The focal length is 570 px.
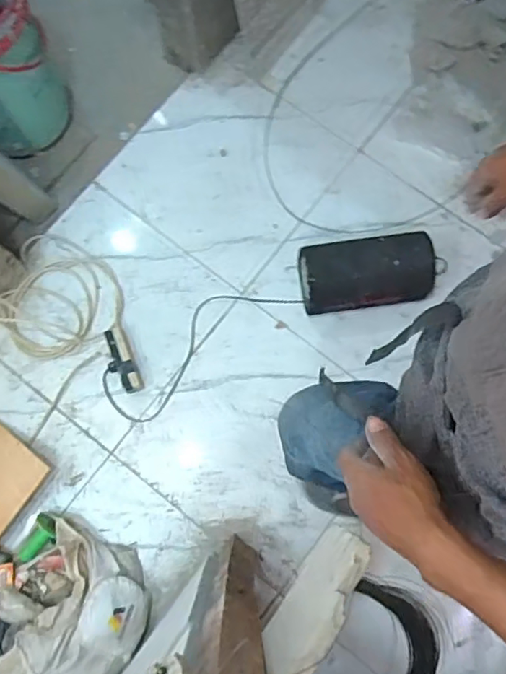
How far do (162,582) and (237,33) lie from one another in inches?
52.65

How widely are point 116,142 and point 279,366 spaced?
0.748 m

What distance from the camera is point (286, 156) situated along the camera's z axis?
1.464m

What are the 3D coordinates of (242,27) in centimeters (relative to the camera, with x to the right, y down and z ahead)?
(-2.7, -76.6, 141.7)

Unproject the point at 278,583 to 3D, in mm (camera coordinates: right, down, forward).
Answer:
(57, 551, 1253)

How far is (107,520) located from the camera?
4.142 ft

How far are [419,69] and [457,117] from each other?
16.1 centimetres

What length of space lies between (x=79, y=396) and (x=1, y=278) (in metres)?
0.326

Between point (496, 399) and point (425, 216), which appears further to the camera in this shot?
point (425, 216)

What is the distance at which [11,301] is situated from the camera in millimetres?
1338

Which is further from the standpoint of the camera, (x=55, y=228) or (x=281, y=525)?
(x=55, y=228)

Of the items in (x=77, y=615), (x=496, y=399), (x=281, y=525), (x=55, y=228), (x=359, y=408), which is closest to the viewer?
(x=496, y=399)

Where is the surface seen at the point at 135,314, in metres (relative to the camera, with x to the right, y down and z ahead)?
(-0.285, -0.054, 1.359)

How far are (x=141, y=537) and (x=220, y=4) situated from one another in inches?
48.50

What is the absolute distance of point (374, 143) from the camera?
1474 mm

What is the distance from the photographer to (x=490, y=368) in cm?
35.3

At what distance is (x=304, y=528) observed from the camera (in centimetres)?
127.6

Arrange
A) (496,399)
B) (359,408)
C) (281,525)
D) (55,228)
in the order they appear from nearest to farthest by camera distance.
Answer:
(496,399)
(359,408)
(281,525)
(55,228)

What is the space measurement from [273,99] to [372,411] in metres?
1.114

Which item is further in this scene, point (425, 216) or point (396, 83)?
point (396, 83)

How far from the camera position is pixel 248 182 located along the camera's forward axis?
56.92 inches

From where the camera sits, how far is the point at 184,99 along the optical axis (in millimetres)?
1475

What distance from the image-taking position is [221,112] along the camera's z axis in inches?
58.38
